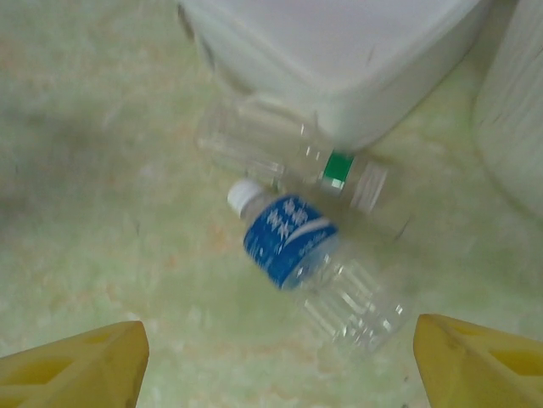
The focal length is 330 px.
Determine the displacement, expressed in the gripper frame, that brings the fingertips to the flat white case at (339, 51). Measure in metres.
Answer: 0.047 m to the right, 0.073 m up and 0.200 m forward
